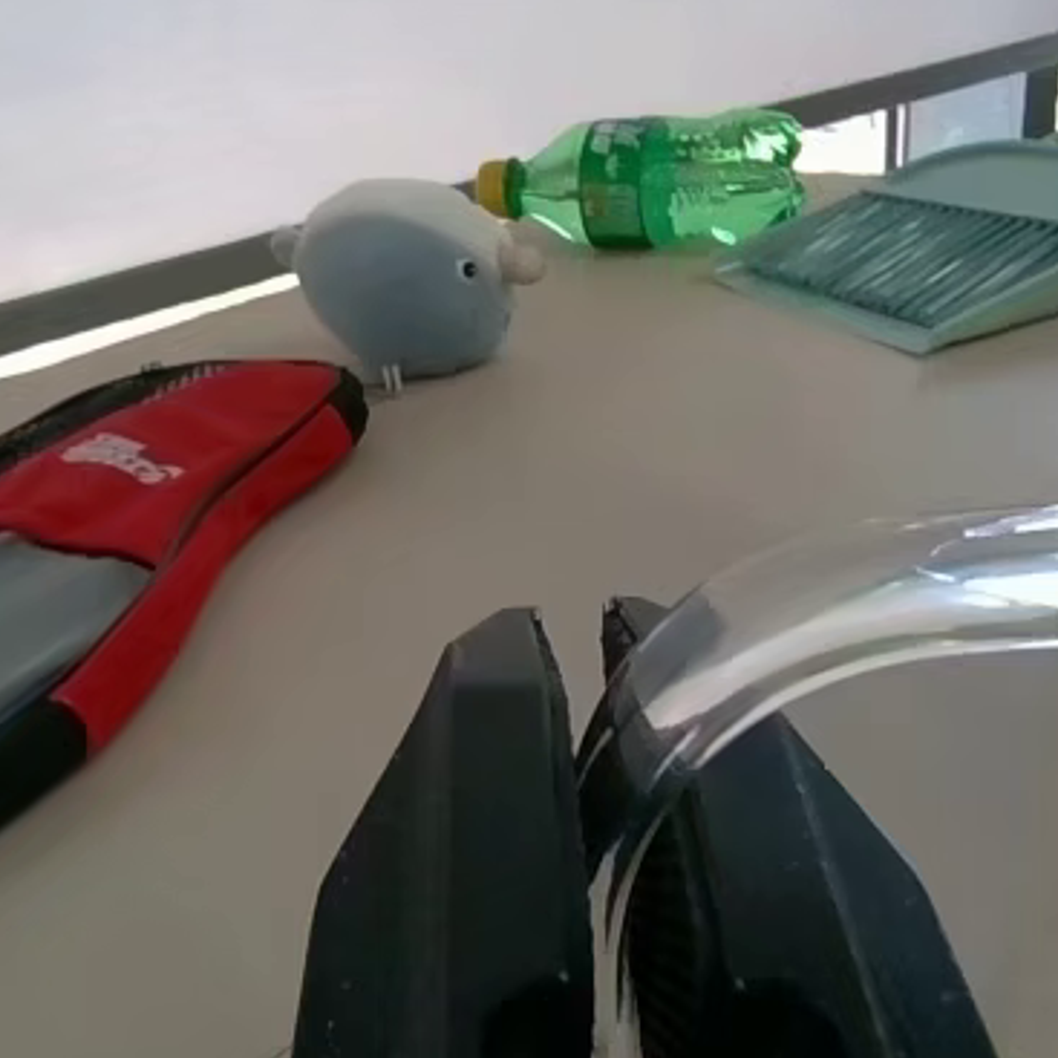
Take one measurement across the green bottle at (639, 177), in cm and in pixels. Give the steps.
Physical span ≈ 6.1 cm
Endpoints: (634, 120), (645, 246)
Span in pixels = √((645 − 634)² + (246 − 120)²) = 126 px
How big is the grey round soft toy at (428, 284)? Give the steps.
Physical span ≈ 7.8 cm
Endpoints: (359, 183), (480, 359)
Span in pixels = √((480 − 359)² + (359 − 183)²) = 214 px
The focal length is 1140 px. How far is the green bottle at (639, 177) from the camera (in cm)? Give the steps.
Distance = focal length × physical span / span in pixels = 1140 × 6.1 / 126 = 55.2 cm
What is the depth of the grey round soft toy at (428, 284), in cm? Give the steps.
Distance = focal length × physical span / span in pixels = 1140 × 7.8 / 214 = 41.6 cm
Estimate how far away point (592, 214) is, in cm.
56.9
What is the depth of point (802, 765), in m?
0.07
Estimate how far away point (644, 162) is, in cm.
54.8
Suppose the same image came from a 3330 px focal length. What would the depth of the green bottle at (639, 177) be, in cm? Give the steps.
Distance = focal length × physical span / span in pixels = 3330 × 6.1 / 126 = 161.2 cm
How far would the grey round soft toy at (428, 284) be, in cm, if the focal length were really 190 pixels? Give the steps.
Distance = focal length × physical span / span in pixels = 190 × 7.8 / 214 = 6.9 cm
